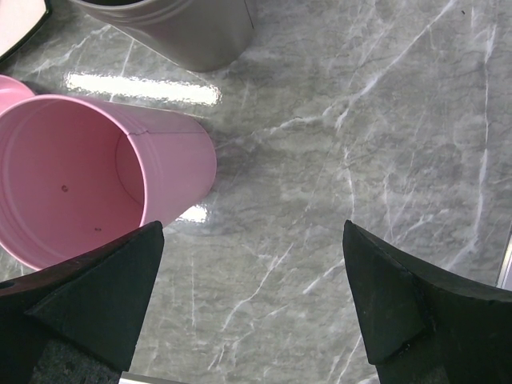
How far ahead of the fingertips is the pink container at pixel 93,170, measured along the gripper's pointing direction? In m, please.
The pink container at pixel 93,170: 0.112m.
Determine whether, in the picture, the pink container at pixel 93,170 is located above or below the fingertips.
In the picture, the pink container at pixel 93,170 is above the fingertips.
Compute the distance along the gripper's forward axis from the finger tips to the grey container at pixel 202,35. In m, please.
0.138m forward.
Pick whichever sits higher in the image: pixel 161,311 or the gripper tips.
The gripper tips are higher in the image.
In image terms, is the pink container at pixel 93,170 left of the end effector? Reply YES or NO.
YES
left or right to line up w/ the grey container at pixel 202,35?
Left for the grey container at pixel 202,35.
